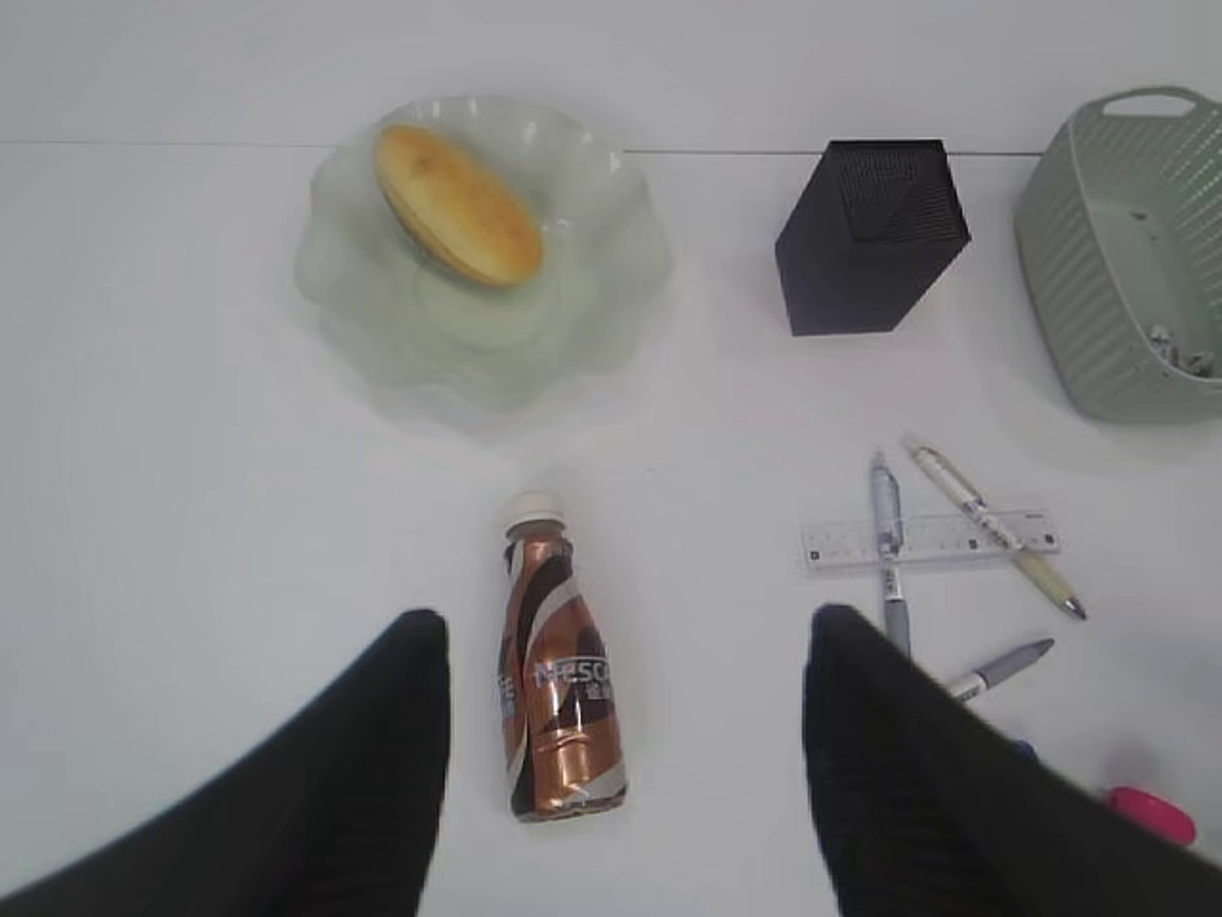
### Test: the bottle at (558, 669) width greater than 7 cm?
No

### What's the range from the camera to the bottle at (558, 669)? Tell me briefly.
The bottle at (558, 669) sits 18.2 in from the camera.

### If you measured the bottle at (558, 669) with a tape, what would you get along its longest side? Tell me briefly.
Lengthwise, the bottle at (558, 669) comes in at around 6.4 in.

